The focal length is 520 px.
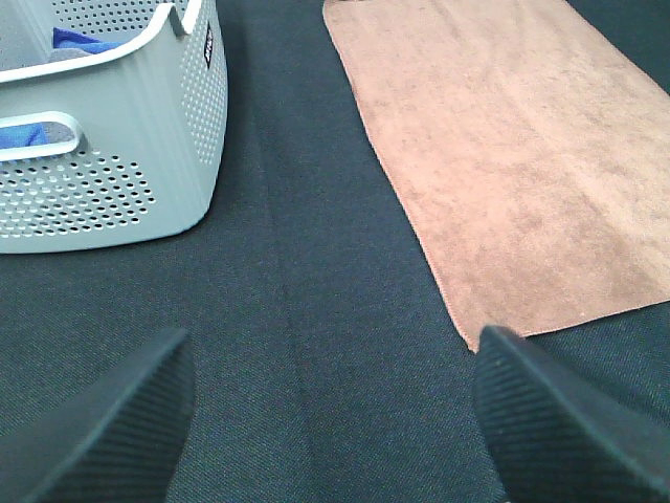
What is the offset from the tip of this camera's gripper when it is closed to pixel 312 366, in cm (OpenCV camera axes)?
(-1.5, 6.8, 25.3)

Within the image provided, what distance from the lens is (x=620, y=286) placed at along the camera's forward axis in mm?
418

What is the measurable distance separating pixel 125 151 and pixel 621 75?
547mm

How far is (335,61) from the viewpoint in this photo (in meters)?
0.613

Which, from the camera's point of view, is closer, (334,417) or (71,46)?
(334,417)

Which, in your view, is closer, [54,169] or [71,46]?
[54,169]

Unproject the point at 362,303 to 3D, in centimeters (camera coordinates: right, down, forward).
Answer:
(2.3, 5.9, 40.5)

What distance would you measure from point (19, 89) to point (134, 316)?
0.183 metres

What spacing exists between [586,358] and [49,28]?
61.4 cm

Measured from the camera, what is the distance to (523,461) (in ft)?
0.317

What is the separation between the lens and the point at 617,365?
0.377 m

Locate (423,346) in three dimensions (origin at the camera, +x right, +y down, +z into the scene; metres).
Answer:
(0.067, 0.087, 0.383)

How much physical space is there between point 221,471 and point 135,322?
0.135 meters

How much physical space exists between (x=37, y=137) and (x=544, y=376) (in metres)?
0.351

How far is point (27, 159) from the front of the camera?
0.347 meters

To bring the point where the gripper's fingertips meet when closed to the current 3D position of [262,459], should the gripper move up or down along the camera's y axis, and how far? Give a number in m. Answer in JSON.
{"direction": "down", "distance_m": 0.117}

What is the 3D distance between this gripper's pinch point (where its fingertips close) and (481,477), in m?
0.257

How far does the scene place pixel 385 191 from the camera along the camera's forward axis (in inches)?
18.75

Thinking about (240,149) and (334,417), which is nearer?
(334,417)

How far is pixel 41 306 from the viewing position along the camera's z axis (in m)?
0.414

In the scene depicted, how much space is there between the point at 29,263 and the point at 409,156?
0.356 meters

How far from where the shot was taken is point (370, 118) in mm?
549

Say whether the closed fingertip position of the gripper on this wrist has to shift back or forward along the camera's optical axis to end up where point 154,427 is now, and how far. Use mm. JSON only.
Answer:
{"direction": "back", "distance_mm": 24}

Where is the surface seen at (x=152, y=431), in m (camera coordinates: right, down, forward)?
(-0.033, 0.037, 0.096)

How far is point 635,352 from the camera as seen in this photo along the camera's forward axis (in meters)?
0.382
